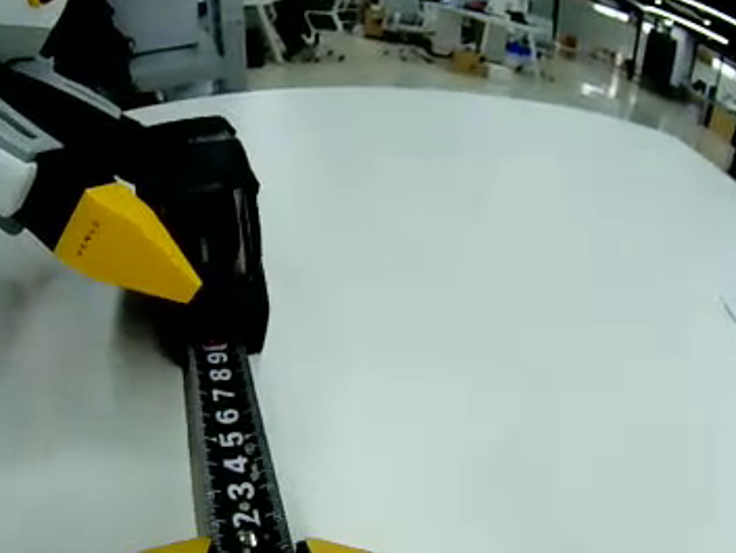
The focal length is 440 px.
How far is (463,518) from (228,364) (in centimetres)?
10.8

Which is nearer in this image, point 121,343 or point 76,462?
point 76,462

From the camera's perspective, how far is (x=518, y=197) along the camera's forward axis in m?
0.350

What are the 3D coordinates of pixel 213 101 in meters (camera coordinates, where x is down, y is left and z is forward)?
(-0.229, 0.185, 0.510)

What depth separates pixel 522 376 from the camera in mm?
197

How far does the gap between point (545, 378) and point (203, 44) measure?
1308 mm

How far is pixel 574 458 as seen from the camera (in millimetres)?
165

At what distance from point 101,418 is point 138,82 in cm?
103.1

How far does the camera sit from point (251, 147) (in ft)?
1.270

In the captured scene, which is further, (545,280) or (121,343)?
(545,280)

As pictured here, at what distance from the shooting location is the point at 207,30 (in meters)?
1.106

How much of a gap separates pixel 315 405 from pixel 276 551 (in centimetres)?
7.6

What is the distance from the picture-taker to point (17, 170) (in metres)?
0.108

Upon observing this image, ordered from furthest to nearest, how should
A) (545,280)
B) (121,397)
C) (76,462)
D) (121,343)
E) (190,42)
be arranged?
(190,42) → (545,280) → (121,343) → (121,397) → (76,462)

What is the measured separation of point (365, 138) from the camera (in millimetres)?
420

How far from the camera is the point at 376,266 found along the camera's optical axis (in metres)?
0.253

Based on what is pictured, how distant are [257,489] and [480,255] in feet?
0.662

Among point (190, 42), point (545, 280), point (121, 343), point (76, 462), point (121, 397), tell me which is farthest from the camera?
point (190, 42)

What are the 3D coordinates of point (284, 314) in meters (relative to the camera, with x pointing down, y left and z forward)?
(0.019, 0.041, 0.215)

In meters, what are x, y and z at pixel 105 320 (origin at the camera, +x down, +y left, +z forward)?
(0.021, 0.131, 0.192)

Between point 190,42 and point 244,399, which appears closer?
point 244,399

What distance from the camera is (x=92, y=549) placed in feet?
0.344

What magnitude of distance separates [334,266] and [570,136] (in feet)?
1.498
